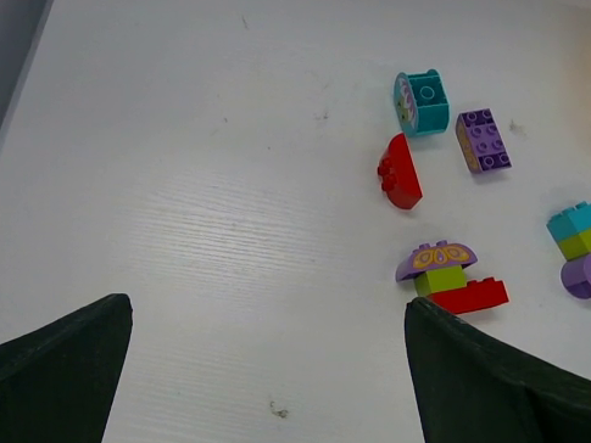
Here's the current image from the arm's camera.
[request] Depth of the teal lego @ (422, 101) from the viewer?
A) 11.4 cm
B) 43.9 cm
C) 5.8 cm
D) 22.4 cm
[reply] B
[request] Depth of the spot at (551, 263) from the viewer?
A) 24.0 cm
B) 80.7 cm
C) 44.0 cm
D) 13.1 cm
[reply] C
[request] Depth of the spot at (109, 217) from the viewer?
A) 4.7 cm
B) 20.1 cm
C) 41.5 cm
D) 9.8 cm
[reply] C
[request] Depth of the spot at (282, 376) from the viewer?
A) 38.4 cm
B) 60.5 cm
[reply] A
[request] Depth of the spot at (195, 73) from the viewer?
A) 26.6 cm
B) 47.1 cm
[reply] B
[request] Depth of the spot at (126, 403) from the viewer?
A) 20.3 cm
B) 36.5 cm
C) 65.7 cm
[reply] B
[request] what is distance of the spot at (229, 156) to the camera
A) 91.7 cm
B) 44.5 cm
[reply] B
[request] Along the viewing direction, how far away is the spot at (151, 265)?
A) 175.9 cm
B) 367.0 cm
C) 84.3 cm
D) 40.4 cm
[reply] D
